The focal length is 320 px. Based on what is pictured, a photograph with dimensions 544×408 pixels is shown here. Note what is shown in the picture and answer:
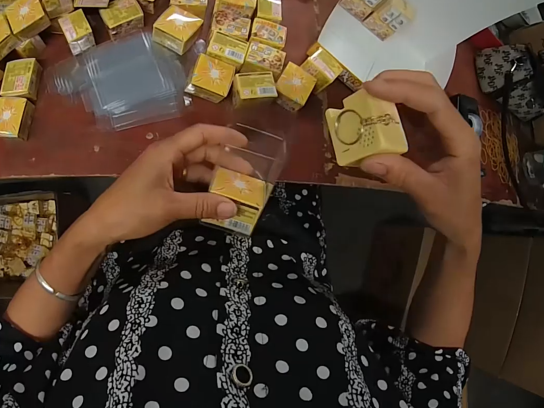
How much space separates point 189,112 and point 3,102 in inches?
9.96

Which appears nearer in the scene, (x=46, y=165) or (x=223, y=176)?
(x=223, y=176)

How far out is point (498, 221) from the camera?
48.62 inches

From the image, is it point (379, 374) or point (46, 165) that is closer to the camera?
point (379, 374)

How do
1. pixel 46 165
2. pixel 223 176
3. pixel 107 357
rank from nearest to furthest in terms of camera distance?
pixel 107 357 < pixel 223 176 < pixel 46 165

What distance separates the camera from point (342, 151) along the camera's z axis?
22.2 cm

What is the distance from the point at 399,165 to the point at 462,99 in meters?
0.407

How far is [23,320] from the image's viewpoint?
24.3 centimetres

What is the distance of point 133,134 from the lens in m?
0.372

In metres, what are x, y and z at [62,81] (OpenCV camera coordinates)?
(-0.266, -0.169, 0.336)

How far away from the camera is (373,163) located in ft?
0.677

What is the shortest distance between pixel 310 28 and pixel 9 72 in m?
0.445

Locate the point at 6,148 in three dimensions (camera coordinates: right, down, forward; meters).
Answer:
(-0.346, -0.083, 0.316)

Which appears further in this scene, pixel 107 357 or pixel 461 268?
pixel 461 268

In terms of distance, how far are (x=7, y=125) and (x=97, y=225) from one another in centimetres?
21.7

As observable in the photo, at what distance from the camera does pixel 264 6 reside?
0.385 metres

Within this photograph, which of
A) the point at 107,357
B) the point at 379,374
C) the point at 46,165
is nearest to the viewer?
the point at 107,357

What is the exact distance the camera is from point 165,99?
0.382 m

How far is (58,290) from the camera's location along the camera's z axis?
0.252 m

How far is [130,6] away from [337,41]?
320 mm

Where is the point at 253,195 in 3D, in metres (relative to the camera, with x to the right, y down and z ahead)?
(-0.017, -0.007, 0.289)

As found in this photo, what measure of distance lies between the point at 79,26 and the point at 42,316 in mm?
347

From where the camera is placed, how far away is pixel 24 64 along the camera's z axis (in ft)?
0.970
